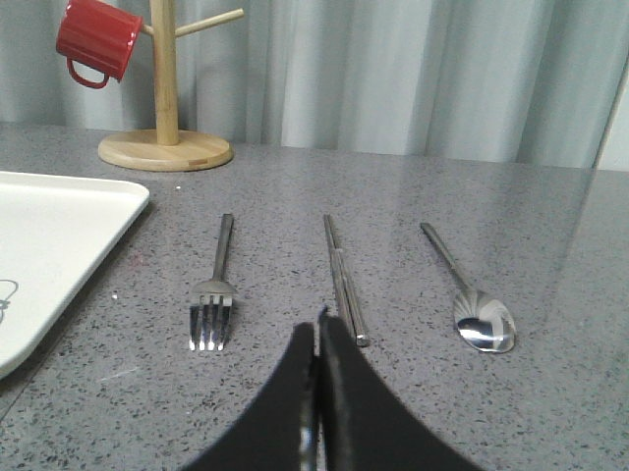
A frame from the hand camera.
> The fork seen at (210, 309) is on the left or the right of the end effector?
left
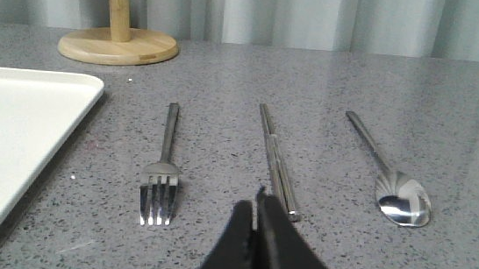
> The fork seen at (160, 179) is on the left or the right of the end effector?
left
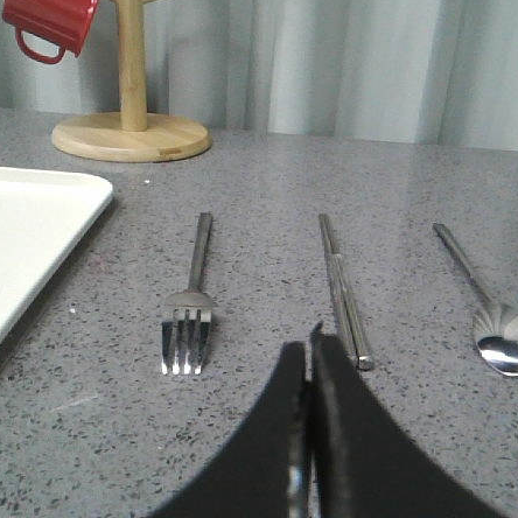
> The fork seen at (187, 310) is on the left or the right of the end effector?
left
